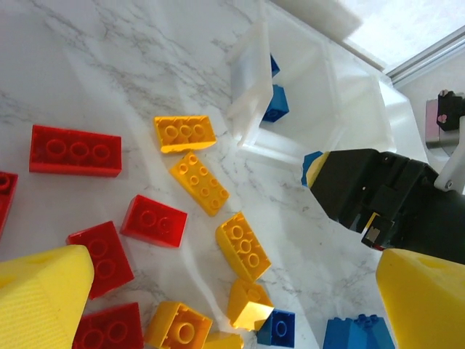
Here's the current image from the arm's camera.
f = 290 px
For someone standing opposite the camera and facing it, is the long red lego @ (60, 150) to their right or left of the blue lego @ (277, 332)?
Right
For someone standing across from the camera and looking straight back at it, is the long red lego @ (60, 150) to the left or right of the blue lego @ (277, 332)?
Right
